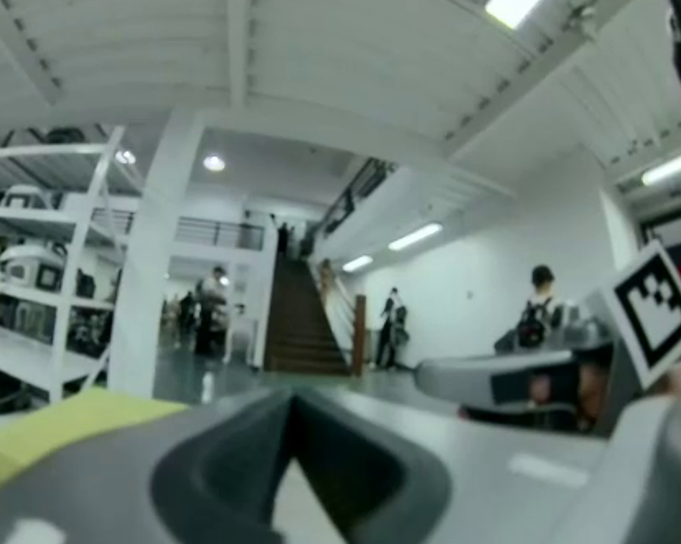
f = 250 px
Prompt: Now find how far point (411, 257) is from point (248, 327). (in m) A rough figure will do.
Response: Looks like 3.26 m.

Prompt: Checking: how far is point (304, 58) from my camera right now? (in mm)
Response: Roughly 1460 mm.

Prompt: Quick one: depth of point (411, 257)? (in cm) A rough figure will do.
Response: Depth: 486 cm.

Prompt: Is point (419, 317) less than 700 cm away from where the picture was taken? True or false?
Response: True.

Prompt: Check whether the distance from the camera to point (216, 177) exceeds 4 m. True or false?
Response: True.

